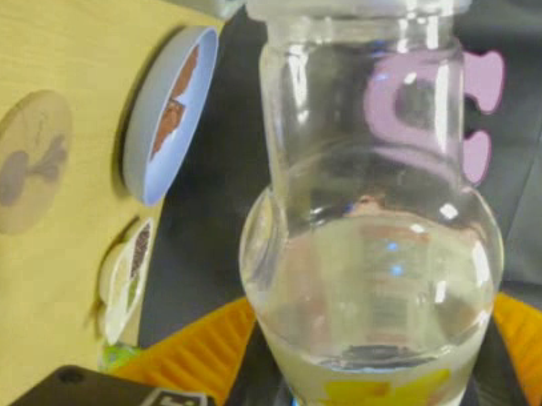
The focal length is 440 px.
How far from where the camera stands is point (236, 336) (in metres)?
0.12

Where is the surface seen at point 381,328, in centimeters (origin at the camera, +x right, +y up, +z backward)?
(2.2, -3.2, -8.9)

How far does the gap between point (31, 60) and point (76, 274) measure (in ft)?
0.89

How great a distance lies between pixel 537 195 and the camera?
87.6cm

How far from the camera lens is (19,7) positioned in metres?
0.16

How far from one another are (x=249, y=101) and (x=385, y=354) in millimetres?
736

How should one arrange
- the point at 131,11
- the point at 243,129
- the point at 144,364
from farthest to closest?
the point at 243,129, the point at 131,11, the point at 144,364

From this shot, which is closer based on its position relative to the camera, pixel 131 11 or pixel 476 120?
pixel 131 11

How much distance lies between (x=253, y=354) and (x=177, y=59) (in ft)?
1.06

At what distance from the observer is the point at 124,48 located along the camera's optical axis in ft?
1.02

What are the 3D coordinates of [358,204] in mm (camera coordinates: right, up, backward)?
(17, 0, -84)

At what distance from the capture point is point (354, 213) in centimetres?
8.5

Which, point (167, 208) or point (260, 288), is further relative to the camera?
point (167, 208)

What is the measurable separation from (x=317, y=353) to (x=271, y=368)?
0.100ft

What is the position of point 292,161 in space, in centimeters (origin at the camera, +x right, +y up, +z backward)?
(0.4, 0.9, -8.7)

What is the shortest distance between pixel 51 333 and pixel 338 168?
0.40 meters

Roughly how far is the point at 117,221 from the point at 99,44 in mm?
263

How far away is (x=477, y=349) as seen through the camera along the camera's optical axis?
0.321ft

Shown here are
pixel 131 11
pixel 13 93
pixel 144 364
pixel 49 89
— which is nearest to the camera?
pixel 144 364

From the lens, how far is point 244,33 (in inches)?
29.68

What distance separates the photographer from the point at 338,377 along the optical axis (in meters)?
0.10

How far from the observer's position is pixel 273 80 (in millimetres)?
80

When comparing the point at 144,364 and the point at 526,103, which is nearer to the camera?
the point at 144,364
